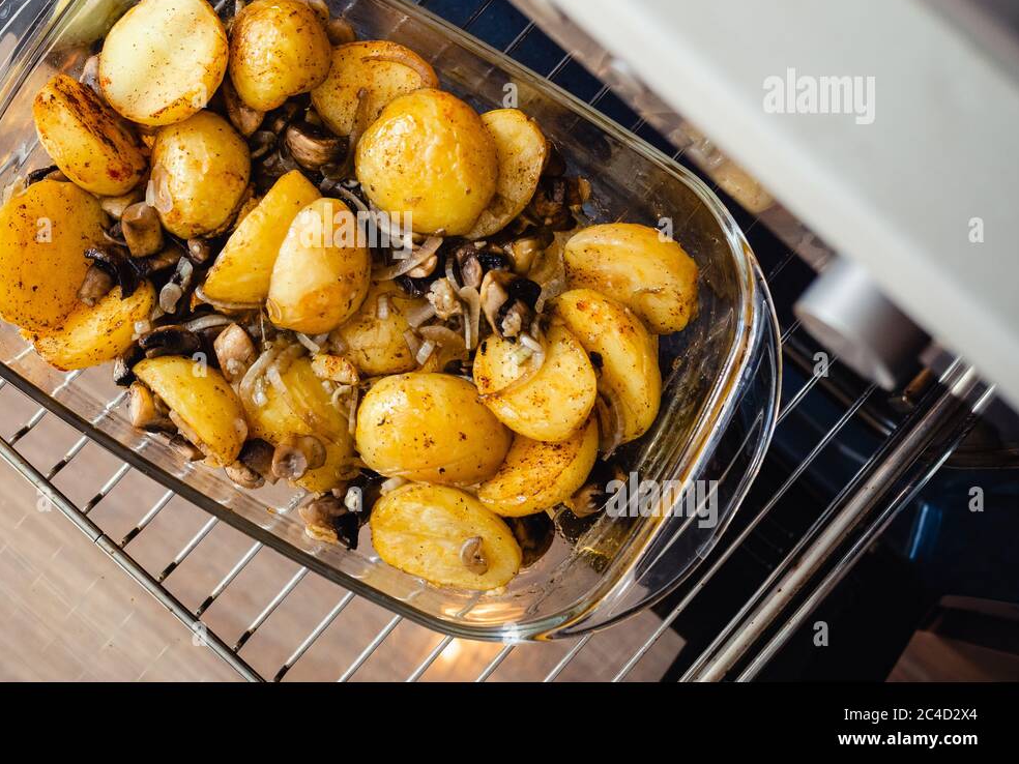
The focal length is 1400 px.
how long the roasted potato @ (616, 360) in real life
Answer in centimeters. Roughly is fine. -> approximately 6 cm
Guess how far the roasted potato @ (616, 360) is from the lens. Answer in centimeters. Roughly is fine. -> approximately 53 cm
